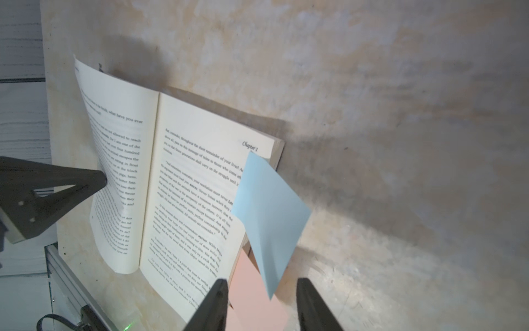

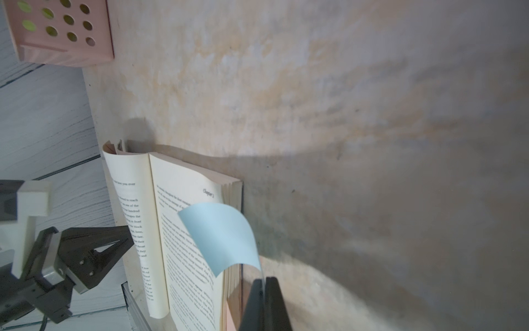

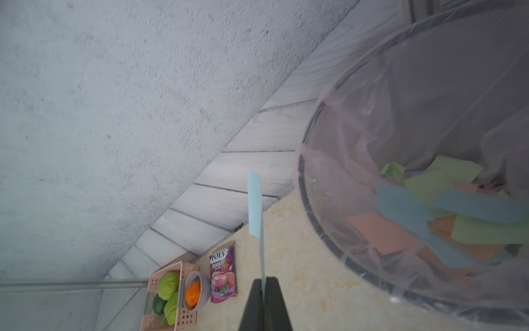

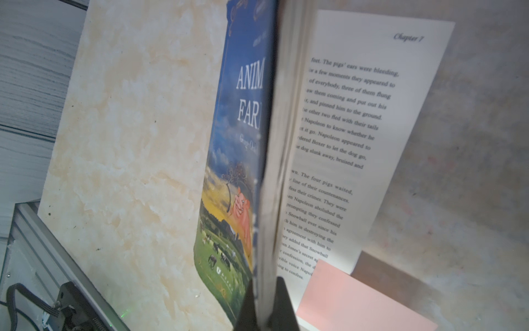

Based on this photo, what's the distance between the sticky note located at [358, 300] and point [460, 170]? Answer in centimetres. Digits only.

11.4

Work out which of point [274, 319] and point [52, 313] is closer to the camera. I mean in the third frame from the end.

point [274, 319]

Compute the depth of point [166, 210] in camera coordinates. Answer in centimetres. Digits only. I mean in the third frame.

57.7

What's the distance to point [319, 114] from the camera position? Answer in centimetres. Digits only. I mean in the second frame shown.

8.2

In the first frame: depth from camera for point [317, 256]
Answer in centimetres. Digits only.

13.6

